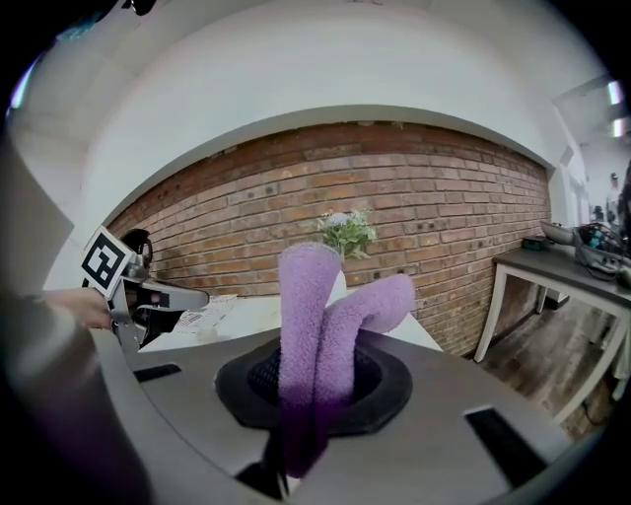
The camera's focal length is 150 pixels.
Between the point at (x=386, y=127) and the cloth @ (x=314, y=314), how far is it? 78.3 centimetres.
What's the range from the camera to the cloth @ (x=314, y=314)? 6.9 centimetres.
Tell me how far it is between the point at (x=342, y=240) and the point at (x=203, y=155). 71.2 centimetres.
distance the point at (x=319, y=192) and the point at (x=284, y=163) 19.7 centimetres.
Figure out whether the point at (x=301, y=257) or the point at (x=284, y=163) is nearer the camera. The point at (x=301, y=257).
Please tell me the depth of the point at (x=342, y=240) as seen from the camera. 46.9 centimetres.
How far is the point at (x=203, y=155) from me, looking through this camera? 50.0 centimetres.
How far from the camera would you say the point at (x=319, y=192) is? 56.4 centimetres.
